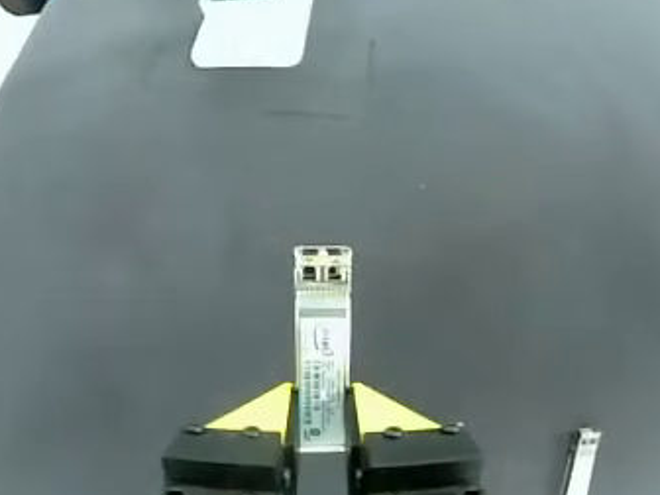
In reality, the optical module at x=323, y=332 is 1.4 cm wide.
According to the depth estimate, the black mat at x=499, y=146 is 23.6 cm from the camera.
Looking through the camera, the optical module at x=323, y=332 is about 10.3 cm away.
